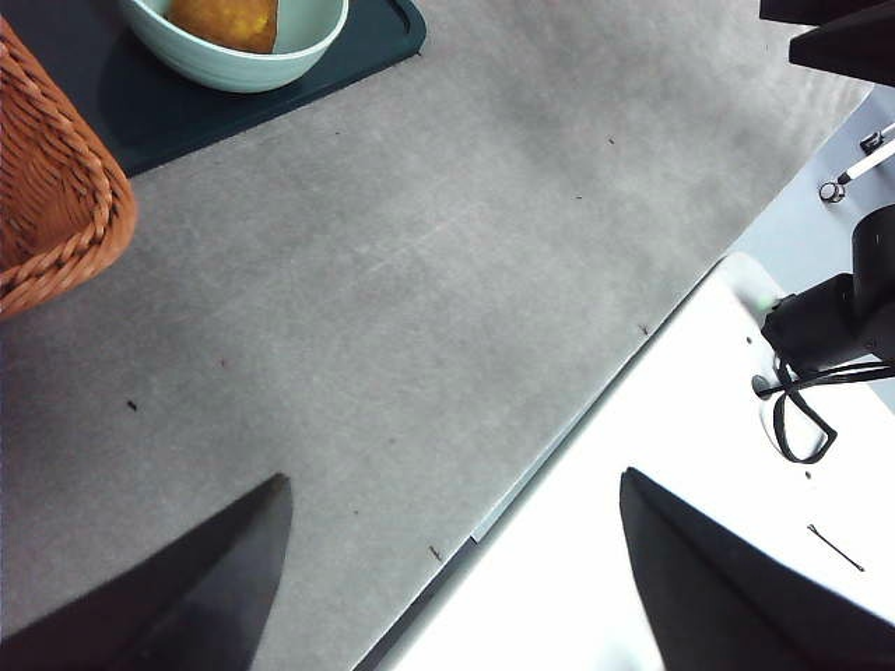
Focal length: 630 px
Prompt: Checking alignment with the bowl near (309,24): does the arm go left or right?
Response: Looks like left.

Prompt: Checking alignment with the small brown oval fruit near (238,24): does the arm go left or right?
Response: Looks like left.

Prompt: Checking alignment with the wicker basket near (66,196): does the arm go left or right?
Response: Looks like left.

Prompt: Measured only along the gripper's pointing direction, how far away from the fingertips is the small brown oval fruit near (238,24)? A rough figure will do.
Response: 26 cm.

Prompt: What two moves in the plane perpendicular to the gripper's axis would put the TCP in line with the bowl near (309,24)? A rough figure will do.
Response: The sideways and vertical offset from the gripper's axis to the bowl near (309,24) is 8 cm to the left and 11 cm up.

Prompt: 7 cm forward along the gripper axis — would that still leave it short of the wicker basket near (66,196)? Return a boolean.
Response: True

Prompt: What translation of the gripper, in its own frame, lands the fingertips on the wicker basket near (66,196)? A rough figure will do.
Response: In the end effector's own frame, reaching the wicker basket near (66,196) takes a move of 16 cm to the left, 3 cm up and 15 cm forward.

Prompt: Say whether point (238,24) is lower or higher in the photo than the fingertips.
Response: In the photo, point (238,24) appears higher than the fingertips.

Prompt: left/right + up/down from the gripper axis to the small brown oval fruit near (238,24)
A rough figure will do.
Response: Move the gripper 11 cm to the left and 11 cm up.

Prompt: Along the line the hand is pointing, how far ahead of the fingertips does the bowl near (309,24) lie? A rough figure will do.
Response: It's 29 cm.

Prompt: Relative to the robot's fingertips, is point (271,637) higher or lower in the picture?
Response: In the picture, point (271,637) appears lower than the robot's fingertips.

